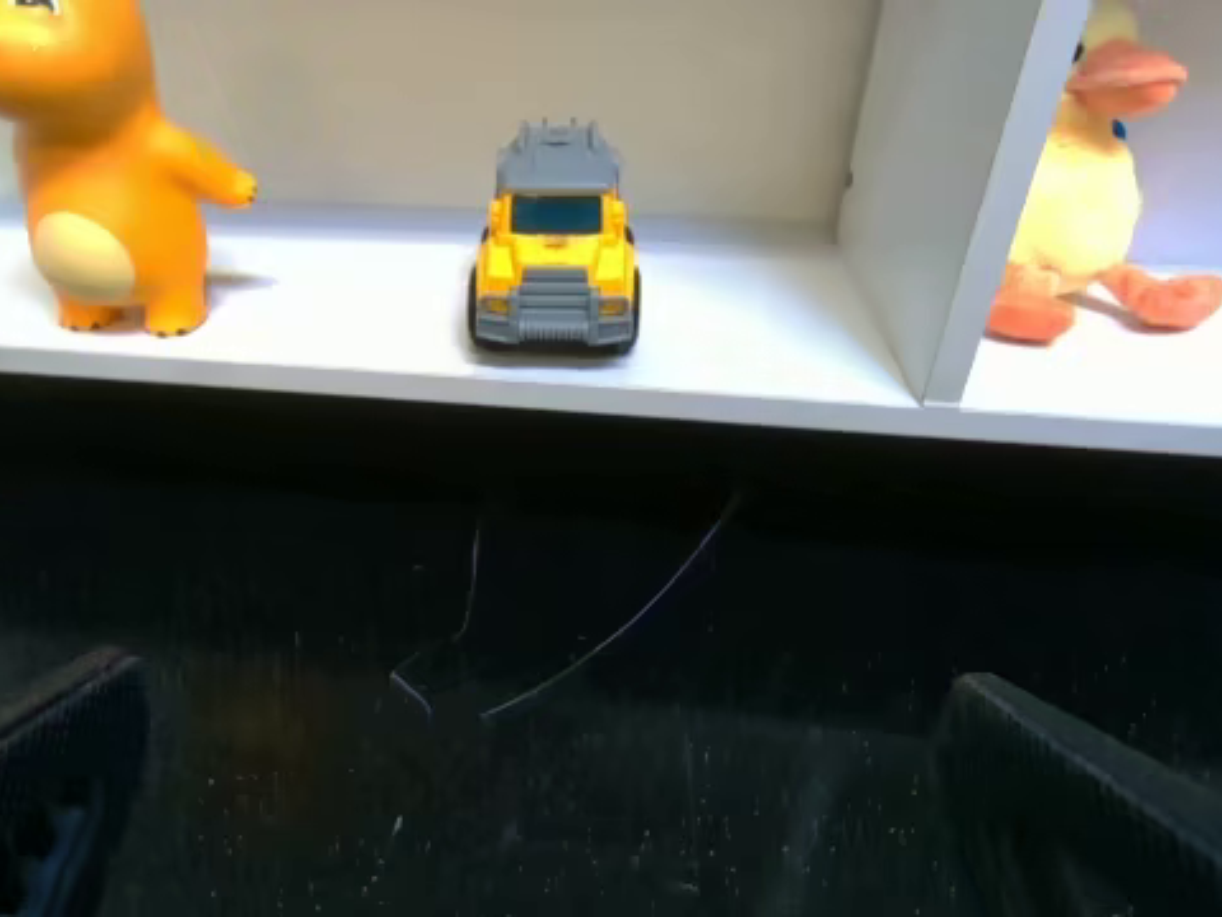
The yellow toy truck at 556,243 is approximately 5cm in width.
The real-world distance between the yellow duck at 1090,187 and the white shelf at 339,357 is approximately 30cm.
